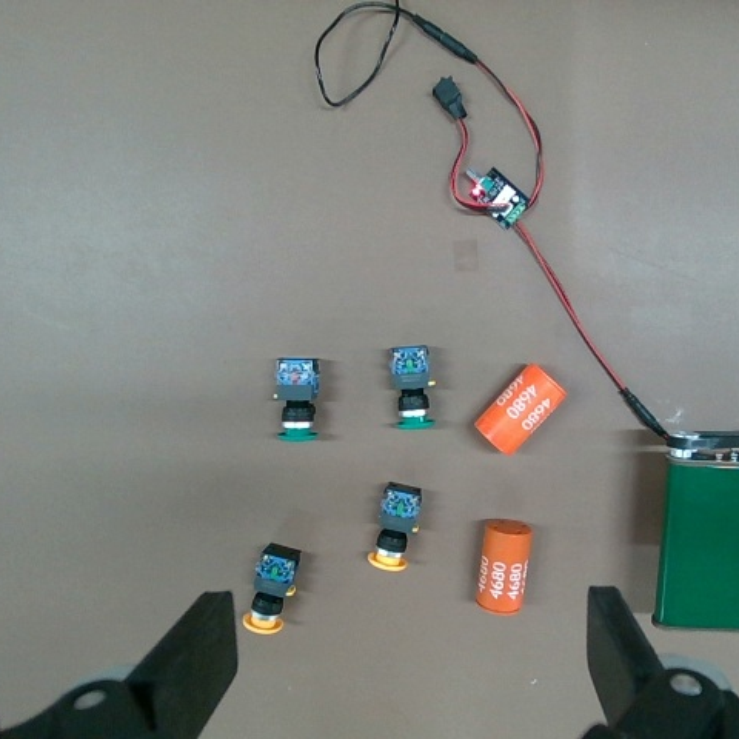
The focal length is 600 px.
[request] How much more must the gripper move forward for its fingers to be level with the orange cylinder near x=507, y=539 in centimetres? Format: JSON
[reply] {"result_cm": 38.4}
[request] The gripper needs to line up with the orange cylinder near x=507, y=539; what side-to-side move does that take in centimetres? Format: JSON Use signs: + is right.
[reply] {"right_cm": 6.0}
